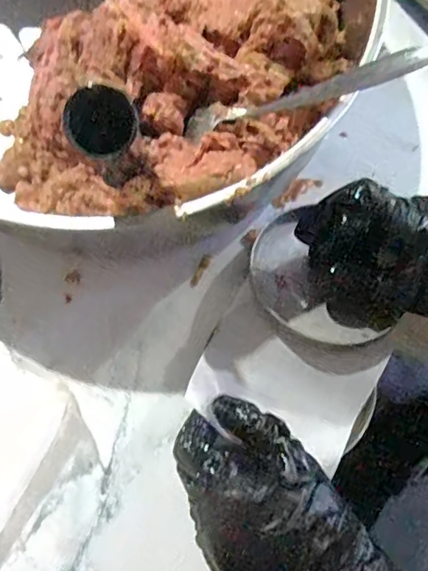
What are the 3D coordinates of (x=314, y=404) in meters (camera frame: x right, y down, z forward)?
(0.067, 0.080, 0.354)

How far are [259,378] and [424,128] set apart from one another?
25.5cm

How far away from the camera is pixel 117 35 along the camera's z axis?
1.152ft

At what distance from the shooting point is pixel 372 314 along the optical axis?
1.177 feet

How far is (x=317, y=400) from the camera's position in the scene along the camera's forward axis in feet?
1.164

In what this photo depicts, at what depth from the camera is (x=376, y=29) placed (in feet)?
1.148

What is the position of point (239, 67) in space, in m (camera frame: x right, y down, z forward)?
(0.017, -0.142, 0.354)

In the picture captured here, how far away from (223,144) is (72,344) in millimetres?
174

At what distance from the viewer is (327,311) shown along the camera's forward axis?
0.368 metres

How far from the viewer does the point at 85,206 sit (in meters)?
0.370

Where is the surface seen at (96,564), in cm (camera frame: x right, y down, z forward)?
(-7.5, 17.8, 34.0)

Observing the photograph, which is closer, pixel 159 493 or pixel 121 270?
pixel 159 493

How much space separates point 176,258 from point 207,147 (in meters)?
0.089

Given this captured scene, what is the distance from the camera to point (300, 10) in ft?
1.188

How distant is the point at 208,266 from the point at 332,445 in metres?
0.153

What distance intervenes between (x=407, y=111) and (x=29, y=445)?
37.2 centimetres

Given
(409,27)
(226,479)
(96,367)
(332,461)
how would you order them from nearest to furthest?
1. (226,479)
2. (332,461)
3. (96,367)
4. (409,27)

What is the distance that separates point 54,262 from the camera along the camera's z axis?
1.312ft

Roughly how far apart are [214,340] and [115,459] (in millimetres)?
105

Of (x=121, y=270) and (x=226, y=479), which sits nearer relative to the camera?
(x=226, y=479)

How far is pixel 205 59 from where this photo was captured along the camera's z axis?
13.83 inches

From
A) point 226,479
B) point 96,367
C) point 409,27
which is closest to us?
point 226,479

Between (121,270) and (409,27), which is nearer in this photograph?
(121,270)
